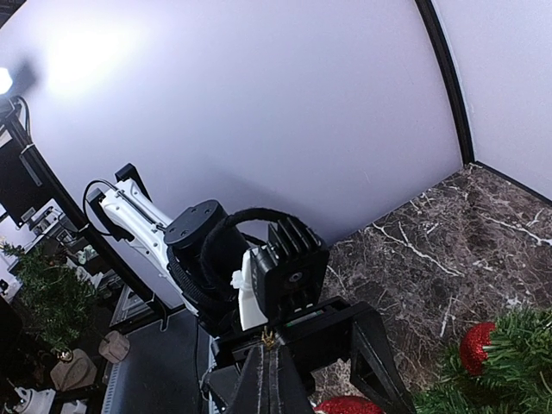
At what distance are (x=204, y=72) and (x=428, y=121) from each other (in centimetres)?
57.0

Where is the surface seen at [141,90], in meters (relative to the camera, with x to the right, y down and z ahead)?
(-0.274, -0.251, 0.562)

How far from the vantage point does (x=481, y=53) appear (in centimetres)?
47.6

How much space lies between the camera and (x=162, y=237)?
33.1 cm

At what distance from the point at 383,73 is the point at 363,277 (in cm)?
47.1

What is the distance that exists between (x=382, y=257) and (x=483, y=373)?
0.444 meters

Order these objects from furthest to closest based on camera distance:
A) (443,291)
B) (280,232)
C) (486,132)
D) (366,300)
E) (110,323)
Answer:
1. (110,323)
2. (486,132)
3. (366,300)
4. (443,291)
5. (280,232)

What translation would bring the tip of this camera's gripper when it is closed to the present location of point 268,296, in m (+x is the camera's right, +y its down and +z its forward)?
(0.000, -0.005, 0.058)

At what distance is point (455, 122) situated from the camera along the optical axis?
68.5 cm

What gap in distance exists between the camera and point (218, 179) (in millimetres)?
673

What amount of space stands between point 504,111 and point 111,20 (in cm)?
89.5

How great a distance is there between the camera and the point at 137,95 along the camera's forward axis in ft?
1.854

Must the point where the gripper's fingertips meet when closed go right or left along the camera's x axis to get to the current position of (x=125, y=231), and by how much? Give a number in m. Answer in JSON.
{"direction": "left", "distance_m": 0.234}

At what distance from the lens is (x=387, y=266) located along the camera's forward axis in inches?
22.99

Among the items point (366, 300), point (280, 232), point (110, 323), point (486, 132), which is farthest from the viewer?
point (110, 323)

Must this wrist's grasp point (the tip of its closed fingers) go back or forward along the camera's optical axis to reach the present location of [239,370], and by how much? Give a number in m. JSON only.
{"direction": "forward", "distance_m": 0.058}

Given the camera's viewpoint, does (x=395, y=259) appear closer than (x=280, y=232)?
No

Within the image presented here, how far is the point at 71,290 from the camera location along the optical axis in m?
0.630

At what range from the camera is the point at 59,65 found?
1.637 ft

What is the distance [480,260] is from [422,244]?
0.140m

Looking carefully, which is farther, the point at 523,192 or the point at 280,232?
the point at 523,192

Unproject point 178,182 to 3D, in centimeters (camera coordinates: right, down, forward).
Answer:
(-20.7, -5.8, 66.2)

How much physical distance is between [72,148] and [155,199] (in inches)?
9.68

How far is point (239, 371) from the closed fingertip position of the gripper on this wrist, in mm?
72

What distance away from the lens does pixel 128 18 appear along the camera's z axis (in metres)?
0.487

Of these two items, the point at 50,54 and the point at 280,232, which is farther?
the point at 50,54

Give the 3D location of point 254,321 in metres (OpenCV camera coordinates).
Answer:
(-0.010, 0.084, 0.208)
